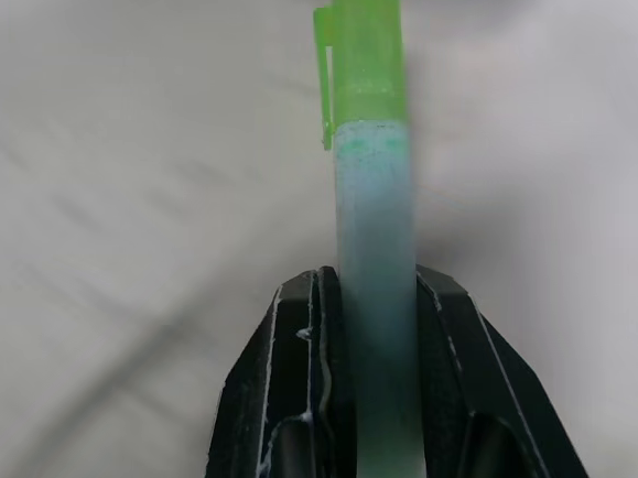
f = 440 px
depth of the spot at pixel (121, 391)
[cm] ~10.0 cm.
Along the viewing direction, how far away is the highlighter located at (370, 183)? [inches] ~3.3 in.
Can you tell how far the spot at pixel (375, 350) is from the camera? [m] ~0.077 m.
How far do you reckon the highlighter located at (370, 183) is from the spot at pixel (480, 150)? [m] ~0.055 m.
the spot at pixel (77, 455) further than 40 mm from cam Yep.
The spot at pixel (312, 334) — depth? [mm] ~67 mm.
